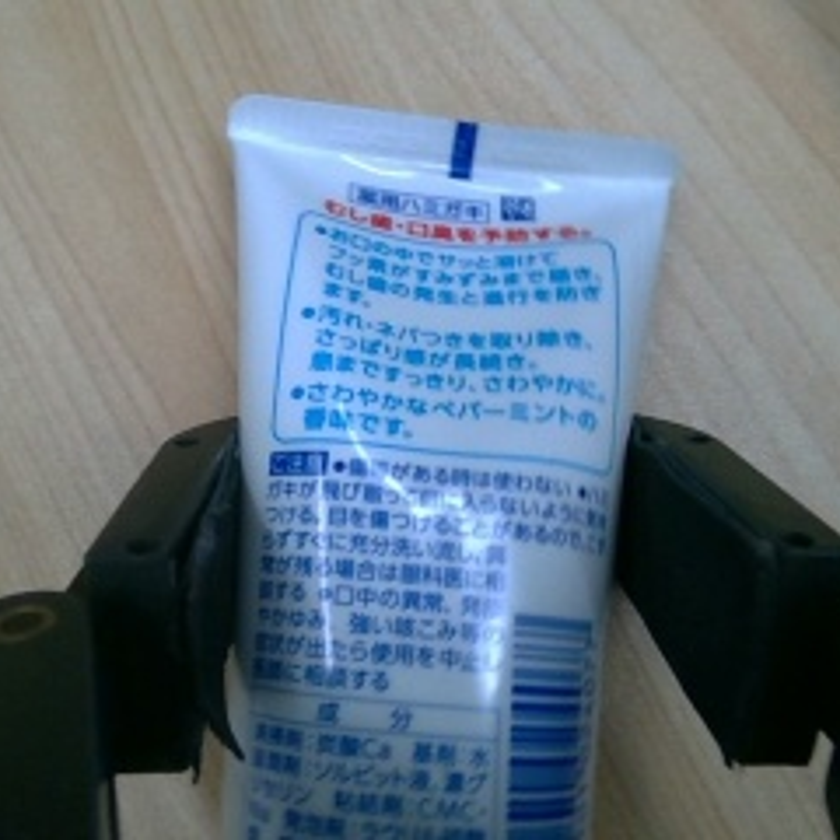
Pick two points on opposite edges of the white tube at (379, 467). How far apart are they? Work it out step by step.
True span ≈ 4.1 cm
Edges: (244, 467), (622, 469)
Span in the image = √((622 − 244)² + (469 − 467)²) = 378 px
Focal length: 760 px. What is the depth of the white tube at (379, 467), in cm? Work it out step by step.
Distance from the camera = focal length × true span / span in the image = 760 × 4.1 / 378 = 8.2 cm
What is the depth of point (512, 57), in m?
0.12
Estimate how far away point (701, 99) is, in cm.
11.5
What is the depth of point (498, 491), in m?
0.08
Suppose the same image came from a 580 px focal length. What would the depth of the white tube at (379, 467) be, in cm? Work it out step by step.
Distance from the camera = focal length × true span / span in the image = 580 × 4.1 / 378 = 6.3 cm
